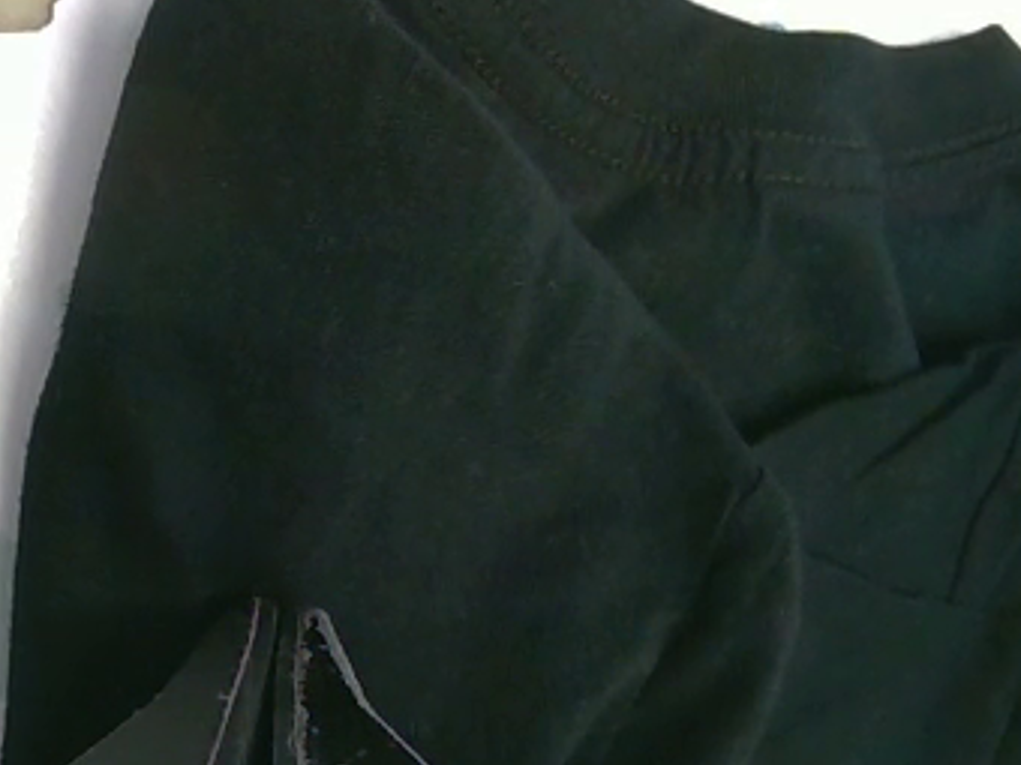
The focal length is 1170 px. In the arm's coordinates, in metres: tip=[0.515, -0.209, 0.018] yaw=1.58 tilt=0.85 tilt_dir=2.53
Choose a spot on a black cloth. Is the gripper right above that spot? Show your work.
Black cloth: pixel (677, 370)
Spot straight below the gripper: (266, 620)
Offset right in the image ≈ 0.069 m
Offset up in the image ≈ 0.028 m
Image right, in the arm's axes = (cos(yaw), sin(yaw)) = (cos(1.58), sin(1.58)) = (-0.009, 1.000)
Image up, in the arm's axes = (-sin(yaw), cos(yaw)) = (-1.000, -0.009)
Move = offset right × image right + offset up × image up = 0.069 × (-0.009, 1.000) + 0.028 × (-1.000, -0.009) = (-0.029, 0.069) m
New position = tip + move = (0.515, -0.209) + (-0.029, 0.069) = (0.486, -0.140) m
Distance to move = √((-0.029)² + 0.069²) = 0.075 m
Lined up (within 0.02 m)? 0.075 ≥ 0.02, so no
